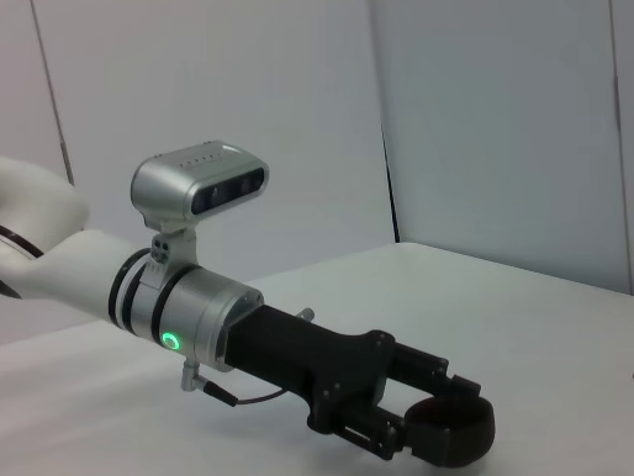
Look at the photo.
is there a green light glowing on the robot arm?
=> yes, there's a glowing green ring on the silver part of the arm.
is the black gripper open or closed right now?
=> partly open, around a dark cup
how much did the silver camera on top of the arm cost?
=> i can't tell what the camera cost from a photo.
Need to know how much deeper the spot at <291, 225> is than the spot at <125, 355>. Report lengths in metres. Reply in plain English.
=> That's about 0.227 meters.
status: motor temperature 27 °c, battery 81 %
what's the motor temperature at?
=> the motor temperature is 27 °c.
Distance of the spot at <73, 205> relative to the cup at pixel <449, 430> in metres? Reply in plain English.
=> Somewhere around 0.307 meters.
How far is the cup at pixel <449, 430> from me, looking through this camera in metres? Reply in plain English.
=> It's 0.398 meters away.
